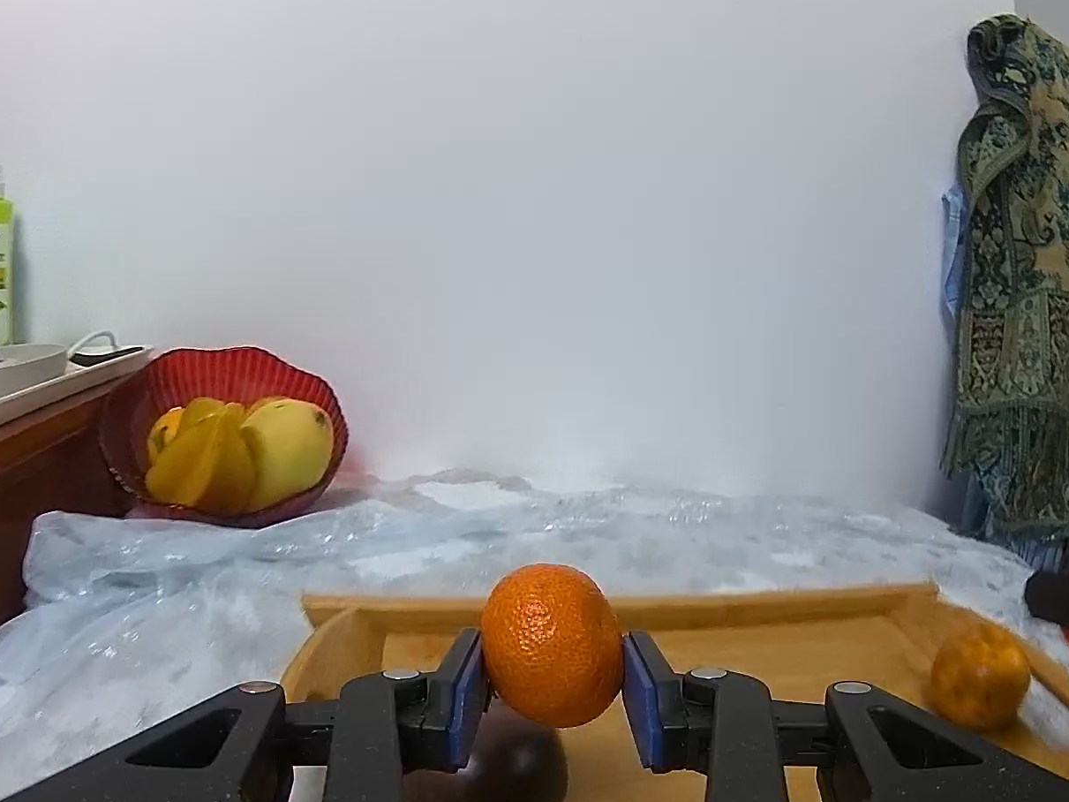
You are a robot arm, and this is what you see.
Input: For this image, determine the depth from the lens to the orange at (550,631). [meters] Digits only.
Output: 0.131
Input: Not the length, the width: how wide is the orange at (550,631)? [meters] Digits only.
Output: 0.029
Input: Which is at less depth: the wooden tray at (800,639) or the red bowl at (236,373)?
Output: wooden tray
